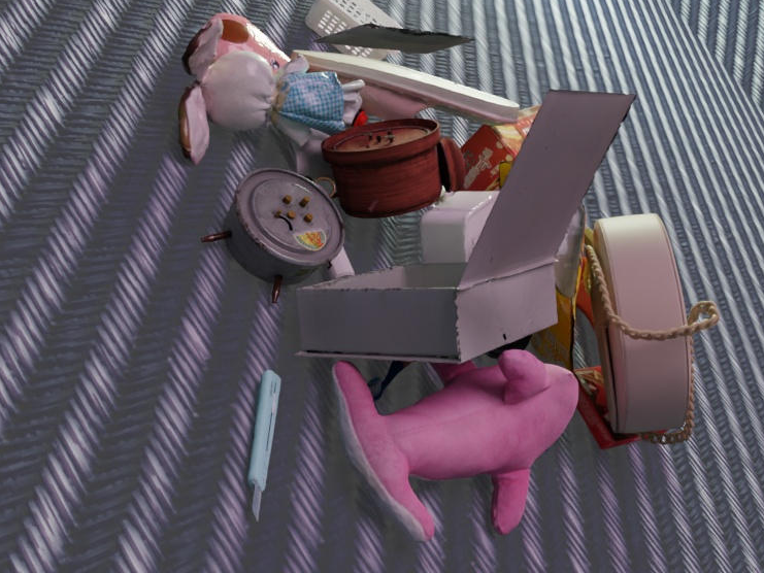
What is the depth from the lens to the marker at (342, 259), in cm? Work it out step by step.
Opposite edges: (321, 176), (342, 278)
Physical span across the view ≈ 9.8 cm
Span in the image = sqrt((342 - 321)^2 + (278 - 176)^2) = 104 px
Focal length ≈ 950 px
Distance = focal length * physical span / span in the image = 950 * 9.8 / 104 = 89.5 cm
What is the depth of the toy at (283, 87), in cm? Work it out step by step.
Opposite edges: (180, 99), (362, 99)
Physical span across the view ≈ 17.5 cm
Span in the image = 362 - 180 = 182 px
Distance = focal length * physical span / span in the image = 950 * 17.5 / 182 = 91.3 cm
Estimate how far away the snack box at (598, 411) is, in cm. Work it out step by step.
Opposite edges: (576, 369), (621, 446)
Physical span across the view ≈ 9.9 cm
Span in the image = sqrt((621 - 576)^2 + (446 - 369)^2) = 89 px
Distance = focal length * physical span / span in the image = 950 * 9.9 / 89 = 105.7 cm
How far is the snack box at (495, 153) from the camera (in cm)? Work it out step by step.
Opposite edges: (538, 105), (462, 189)
Physical span across the view ≈ 14.0 cm
Span in the image = sqrt((538 - 462)^2 + (189 - 105)^2) = 113 px
Distance = focal length * physical span / span in the image = 950 * 14.0 / 113 = 117.7 cm
